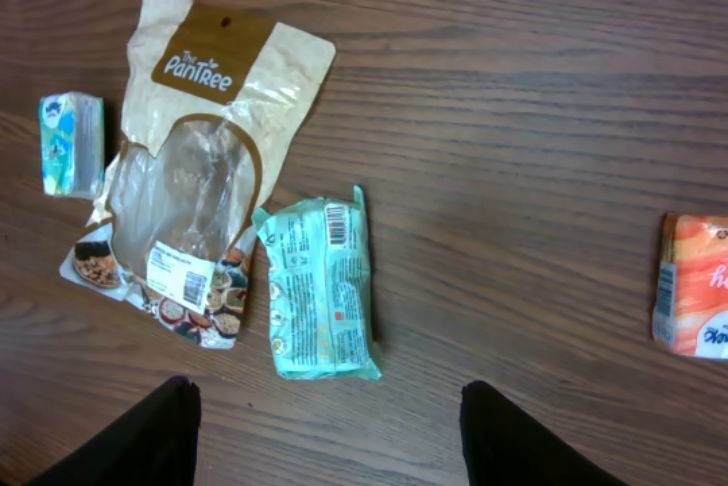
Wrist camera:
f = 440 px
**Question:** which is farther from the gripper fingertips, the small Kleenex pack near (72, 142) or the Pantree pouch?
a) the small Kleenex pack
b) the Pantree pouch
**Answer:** a

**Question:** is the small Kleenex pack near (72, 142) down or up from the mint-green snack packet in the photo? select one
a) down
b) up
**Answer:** b

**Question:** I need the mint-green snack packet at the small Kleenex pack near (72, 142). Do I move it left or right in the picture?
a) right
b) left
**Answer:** b

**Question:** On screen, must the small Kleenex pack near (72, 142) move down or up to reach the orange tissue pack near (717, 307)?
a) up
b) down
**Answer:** b

